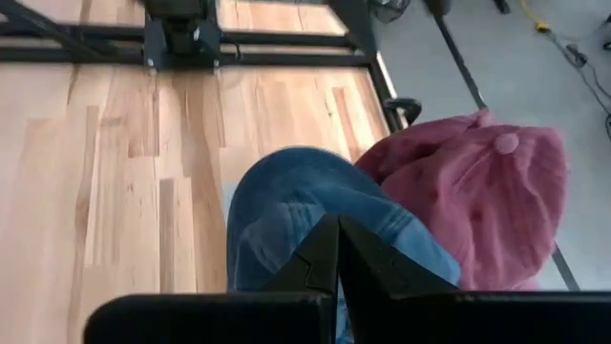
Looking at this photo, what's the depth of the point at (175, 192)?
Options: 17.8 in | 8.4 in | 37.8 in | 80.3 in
17.8 in
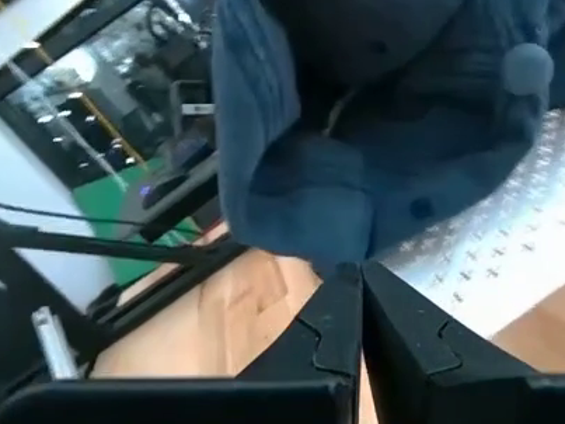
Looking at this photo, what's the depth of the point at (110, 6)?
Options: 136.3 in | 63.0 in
136.3 in
